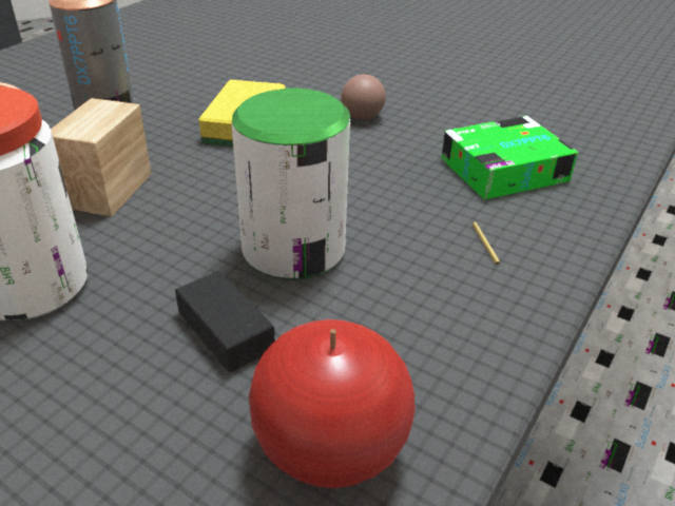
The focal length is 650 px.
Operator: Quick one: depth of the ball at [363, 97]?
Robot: 61.1cm.
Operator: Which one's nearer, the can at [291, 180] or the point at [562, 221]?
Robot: The can at [291, 180].
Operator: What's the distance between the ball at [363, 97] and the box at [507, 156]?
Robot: 15.3cm.
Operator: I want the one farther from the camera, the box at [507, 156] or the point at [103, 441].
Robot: The box at [507, 156].
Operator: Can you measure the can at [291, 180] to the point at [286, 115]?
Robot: 4.1cm.
